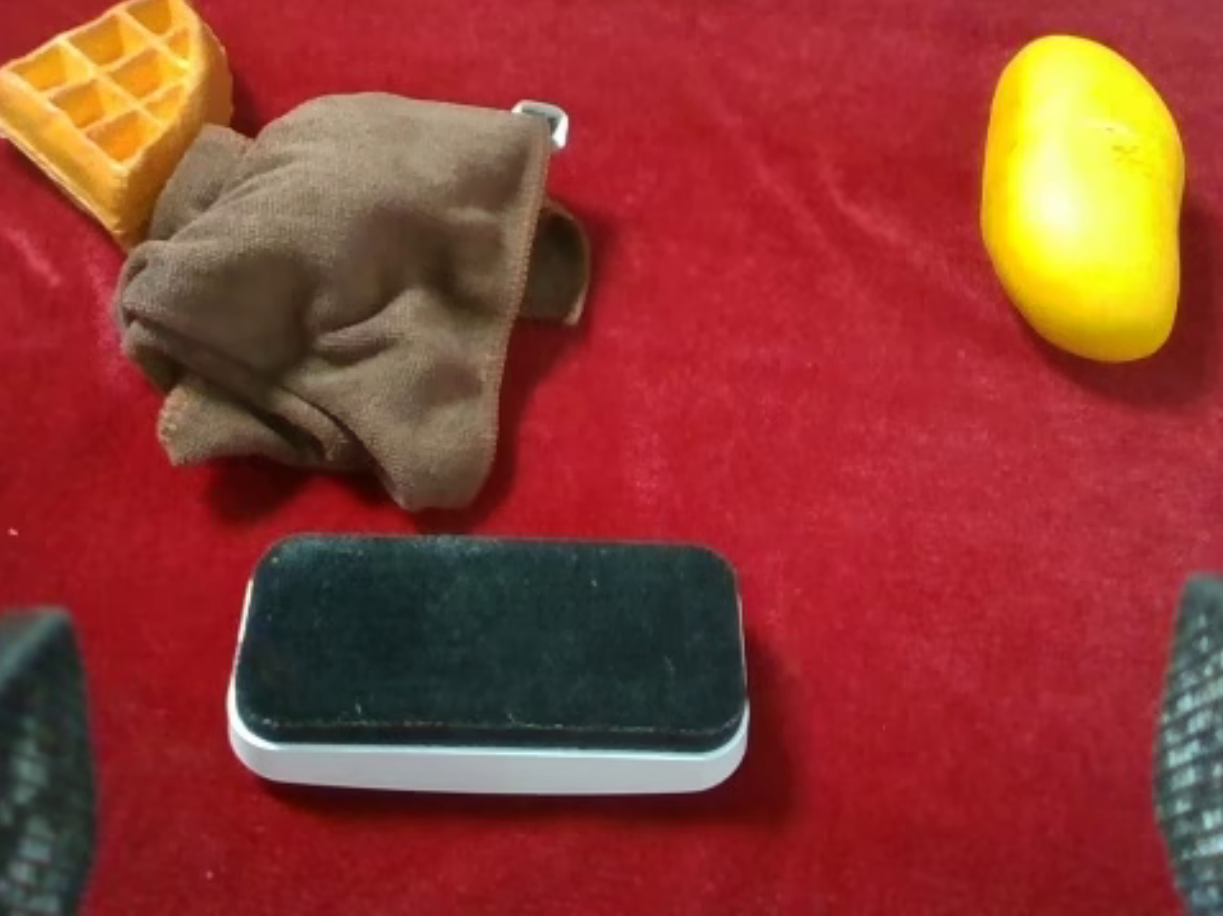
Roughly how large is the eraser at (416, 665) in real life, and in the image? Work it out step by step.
Real size ≈ 11.4 cm
Edges: (234, 665), (745, 665)
Apparent size = 745 − 234 = 511 px
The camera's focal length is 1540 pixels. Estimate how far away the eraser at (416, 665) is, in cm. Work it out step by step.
Depth = focal length × real size ÷ apparent size = 1540 × 11.4 ÷ 511 = 34.4 cm
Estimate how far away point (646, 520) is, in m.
0.42
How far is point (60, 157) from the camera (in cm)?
46.0
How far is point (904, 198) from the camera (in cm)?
50.8
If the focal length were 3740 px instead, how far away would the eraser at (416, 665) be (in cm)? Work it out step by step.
Depth = focal length × real size ÷ apparent size = 3740 × 11.4 ÷ 511 = 83.4 cm
